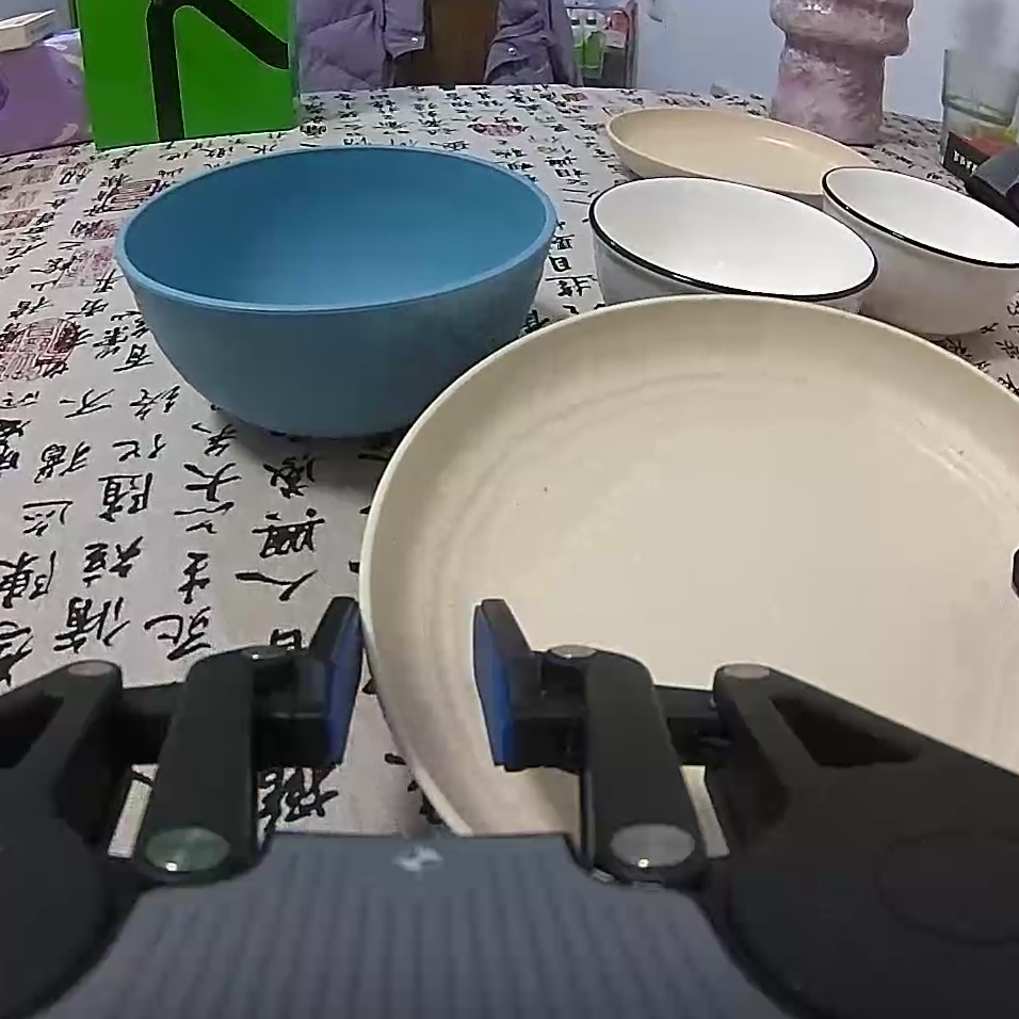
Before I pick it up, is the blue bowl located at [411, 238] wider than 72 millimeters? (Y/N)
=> Y
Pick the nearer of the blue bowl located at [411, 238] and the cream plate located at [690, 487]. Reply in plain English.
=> Checking the blue bowl located at [411, 238] against the cream plate located at [690, 487], the one with less depth is the cream plate.
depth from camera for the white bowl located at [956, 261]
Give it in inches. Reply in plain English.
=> The range from the camera to the white bowl located at [956, 261] is 11.3 inches.
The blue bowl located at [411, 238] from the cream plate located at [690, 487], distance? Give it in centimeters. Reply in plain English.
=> The real-world distance between the blue bowl located at [411, 238] and the cream plate located at [690, 487] is approximately 16.9 centimeters.
